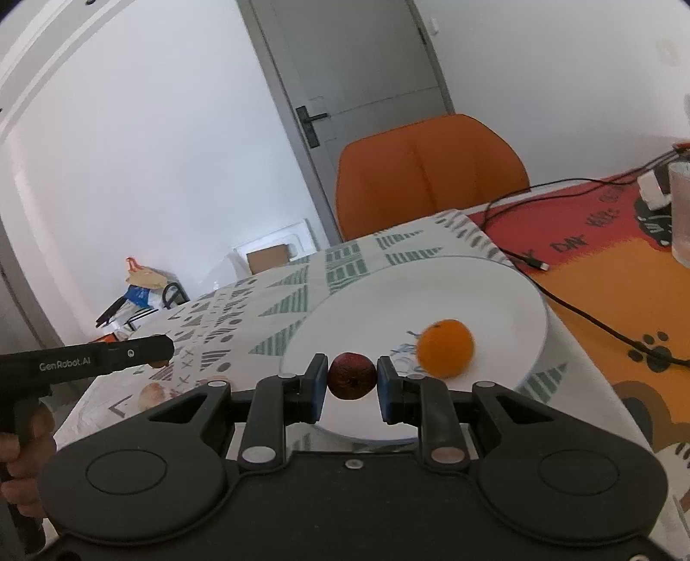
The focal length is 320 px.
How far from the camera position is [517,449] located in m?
0.054

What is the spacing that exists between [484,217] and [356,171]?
0.370m

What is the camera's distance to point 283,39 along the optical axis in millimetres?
1297

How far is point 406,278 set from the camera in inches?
12.50

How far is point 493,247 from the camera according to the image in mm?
334

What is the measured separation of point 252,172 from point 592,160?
1571mm

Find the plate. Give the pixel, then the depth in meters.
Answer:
[388,302], 0.313 meters

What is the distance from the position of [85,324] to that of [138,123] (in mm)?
1690

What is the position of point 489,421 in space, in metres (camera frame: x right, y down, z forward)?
(0.033, 0.033, 0.069)

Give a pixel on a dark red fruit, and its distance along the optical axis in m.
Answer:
[352,376], 0.122 m

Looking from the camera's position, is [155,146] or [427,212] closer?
[427,212]

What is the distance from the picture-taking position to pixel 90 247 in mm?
1708

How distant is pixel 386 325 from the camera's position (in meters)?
0.299

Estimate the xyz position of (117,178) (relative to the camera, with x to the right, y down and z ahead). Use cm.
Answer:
(-150.0, -67.6, 154.2)

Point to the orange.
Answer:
[446,348]

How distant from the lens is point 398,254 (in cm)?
43.8

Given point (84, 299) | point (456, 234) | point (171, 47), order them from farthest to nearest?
point (84, 299) → point (171, 47) → point (456, 234)

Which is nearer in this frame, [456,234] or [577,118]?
[456,234]

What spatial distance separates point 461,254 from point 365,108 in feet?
4.679

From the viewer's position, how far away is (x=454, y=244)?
0.408m
